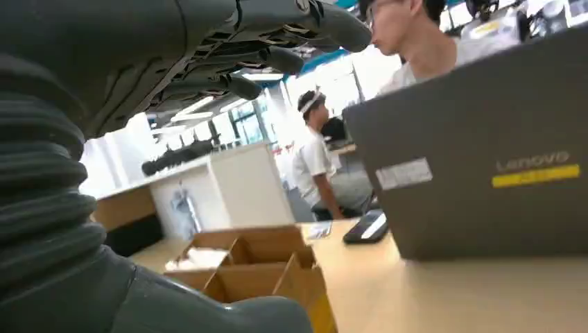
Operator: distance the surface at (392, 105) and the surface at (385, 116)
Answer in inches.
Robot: My estimate is 0.6 in.
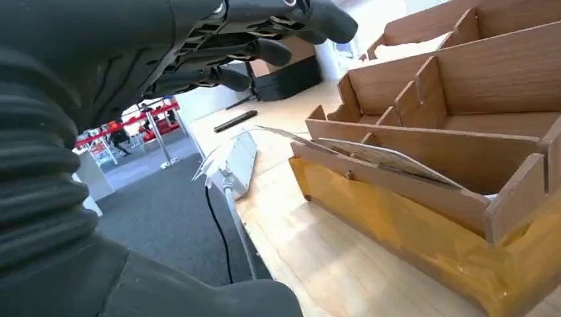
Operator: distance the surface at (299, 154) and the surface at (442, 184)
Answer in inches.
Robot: My estimate is 5.7 in.
